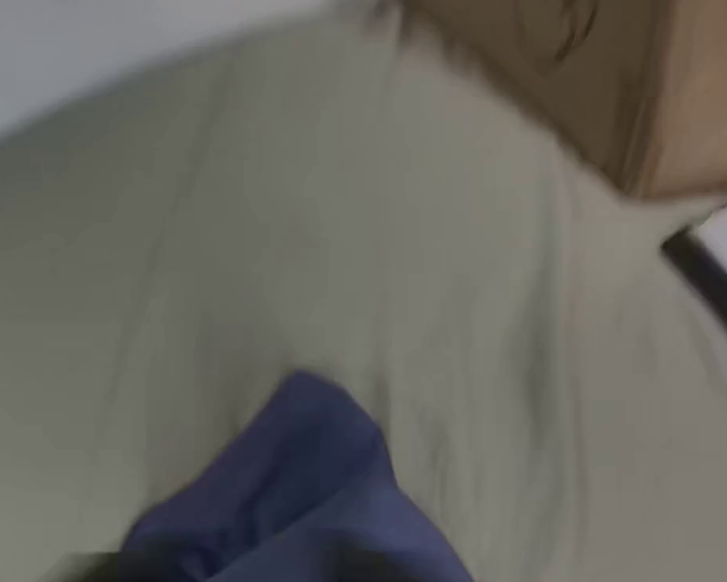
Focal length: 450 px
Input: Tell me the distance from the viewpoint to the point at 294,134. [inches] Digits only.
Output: 15.6
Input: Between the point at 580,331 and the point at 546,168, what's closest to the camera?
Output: point at 580,331
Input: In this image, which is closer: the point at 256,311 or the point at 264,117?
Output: point at 256,311
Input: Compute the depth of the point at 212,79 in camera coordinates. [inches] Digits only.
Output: 19.9
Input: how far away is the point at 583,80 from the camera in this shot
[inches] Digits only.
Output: 13.5
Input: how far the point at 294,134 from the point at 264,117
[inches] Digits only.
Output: 2.1
